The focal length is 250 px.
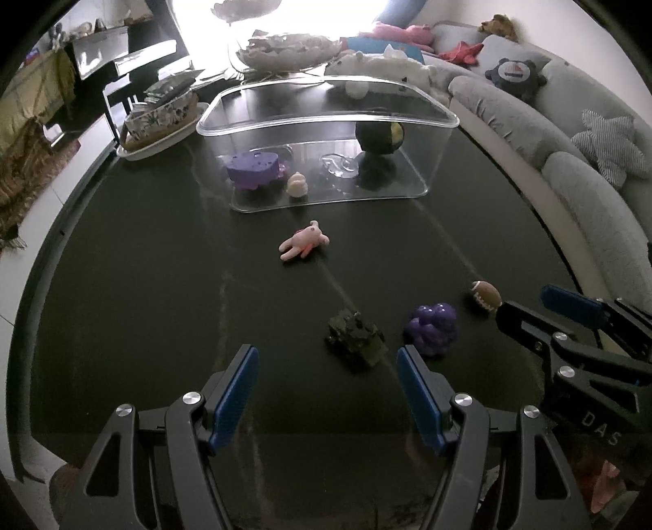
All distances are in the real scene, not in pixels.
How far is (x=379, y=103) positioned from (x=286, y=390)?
1.099 feet

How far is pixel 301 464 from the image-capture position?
126 mm

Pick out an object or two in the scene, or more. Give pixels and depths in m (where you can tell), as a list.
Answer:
- green toy tank (355,339): 0.145 m
- pink plush toy (305,245): 0.197 m
- purple grape toy (433,328): 0.149 m
- plate (159,144): 0.309 m
- clear plastic box (326,143)
- small brown football (486,294): 0.170 m

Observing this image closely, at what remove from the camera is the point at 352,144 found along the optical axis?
0.181m

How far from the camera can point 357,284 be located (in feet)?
0.631

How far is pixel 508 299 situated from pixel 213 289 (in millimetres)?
258

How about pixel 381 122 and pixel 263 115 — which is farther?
pixel 263 115

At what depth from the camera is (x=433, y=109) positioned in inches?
8.02

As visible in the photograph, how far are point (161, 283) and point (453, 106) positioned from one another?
1419 mm

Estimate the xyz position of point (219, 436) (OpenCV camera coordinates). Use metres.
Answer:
(-0.035, 0.050, 0.065)

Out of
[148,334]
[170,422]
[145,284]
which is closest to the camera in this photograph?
[170,422]

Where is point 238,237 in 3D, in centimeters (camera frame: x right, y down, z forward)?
(-7.9, -4.1, 21.5)

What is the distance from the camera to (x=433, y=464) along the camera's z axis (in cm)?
12.4

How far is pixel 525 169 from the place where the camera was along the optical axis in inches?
25.27

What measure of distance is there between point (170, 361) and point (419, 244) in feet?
0.750

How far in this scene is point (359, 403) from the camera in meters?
0.148

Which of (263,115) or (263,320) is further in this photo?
(263,115)

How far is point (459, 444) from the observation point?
5.3 centimetres
